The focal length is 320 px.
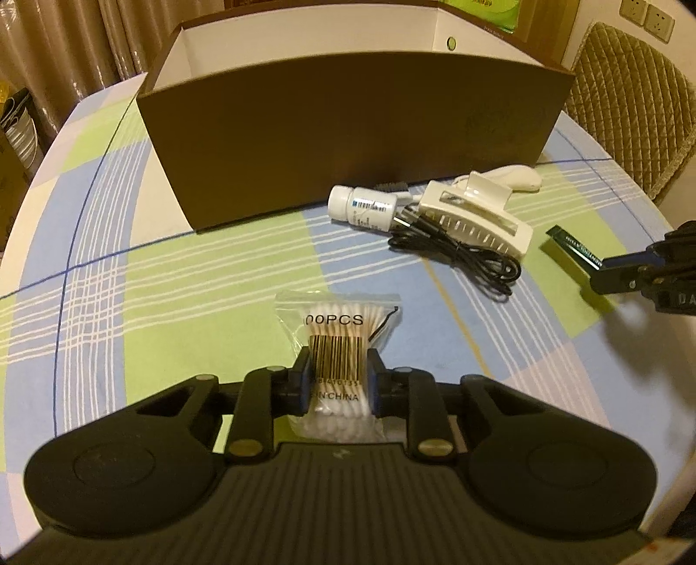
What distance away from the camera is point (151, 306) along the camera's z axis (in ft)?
0.62

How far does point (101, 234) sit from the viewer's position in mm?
220

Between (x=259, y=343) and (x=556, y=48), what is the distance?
1.10 m

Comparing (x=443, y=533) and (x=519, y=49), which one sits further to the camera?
(x=519, y=49)

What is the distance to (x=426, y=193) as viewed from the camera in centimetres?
21.5

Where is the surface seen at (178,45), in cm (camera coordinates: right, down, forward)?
(-16.2, -22.5, 22.4)

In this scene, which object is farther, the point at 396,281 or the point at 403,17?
the point at 403,17

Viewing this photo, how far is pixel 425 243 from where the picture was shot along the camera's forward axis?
0.21 meters

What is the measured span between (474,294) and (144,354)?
8.53 inches

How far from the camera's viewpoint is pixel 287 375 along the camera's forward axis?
0.340 feet

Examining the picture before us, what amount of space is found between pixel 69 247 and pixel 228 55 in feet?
0.84

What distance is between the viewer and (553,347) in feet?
0.60

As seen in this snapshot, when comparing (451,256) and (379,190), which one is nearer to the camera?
(451,256)

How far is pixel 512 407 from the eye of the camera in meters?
0.08

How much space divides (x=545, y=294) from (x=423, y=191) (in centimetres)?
12.6

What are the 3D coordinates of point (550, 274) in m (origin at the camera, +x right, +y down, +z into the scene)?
(0.157, -0.003, 0.215)

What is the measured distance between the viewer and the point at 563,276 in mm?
214

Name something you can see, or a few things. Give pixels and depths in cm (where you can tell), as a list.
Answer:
- quilted chair (635, 100)
- black USB cable (461, 248)
- white pill bottle (361, 207): 21.4 cm
- checked cloth (174, 278): 20.2 cm
- brown open box (348, 131): 19.1 cm
